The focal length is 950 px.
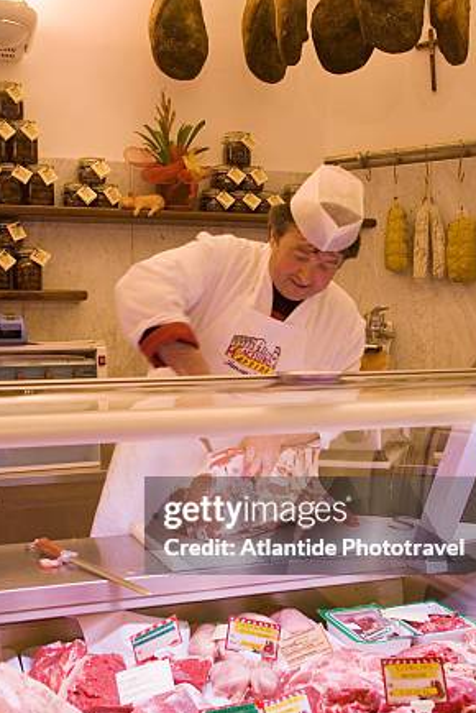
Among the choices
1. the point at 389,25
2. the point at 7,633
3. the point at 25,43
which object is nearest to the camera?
the point at 7,633

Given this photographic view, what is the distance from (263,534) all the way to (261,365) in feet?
3.88

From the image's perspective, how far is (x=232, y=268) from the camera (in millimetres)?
2749

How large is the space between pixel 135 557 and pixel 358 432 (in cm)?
46

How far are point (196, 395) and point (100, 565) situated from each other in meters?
0.41

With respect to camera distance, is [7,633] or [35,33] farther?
[35,33]

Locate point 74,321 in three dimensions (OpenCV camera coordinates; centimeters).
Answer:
(-87, -19, 507)

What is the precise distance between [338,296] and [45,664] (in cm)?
165

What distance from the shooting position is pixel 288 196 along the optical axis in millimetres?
3127

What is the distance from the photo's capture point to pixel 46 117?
5028 mm

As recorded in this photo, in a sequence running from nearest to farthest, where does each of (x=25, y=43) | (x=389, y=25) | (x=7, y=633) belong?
(x=7, y=633), (x=389, y=25), (x=25, y=43)

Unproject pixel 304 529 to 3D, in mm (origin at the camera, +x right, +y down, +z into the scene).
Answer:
(109, 285, 1568)

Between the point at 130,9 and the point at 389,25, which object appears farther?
the point at 130,9

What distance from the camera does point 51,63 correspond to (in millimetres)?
5045

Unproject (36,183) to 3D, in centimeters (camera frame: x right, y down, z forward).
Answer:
(-102, -88, 482)

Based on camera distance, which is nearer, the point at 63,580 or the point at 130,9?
the point at 63,580

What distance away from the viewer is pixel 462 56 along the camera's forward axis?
3373 millimetres

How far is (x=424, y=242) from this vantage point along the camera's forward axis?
5187mm

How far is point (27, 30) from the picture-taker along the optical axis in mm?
4618

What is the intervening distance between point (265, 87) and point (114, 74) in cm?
91

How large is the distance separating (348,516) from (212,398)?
372 mm

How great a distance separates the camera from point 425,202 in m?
5.25

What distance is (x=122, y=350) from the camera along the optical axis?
17.1ft
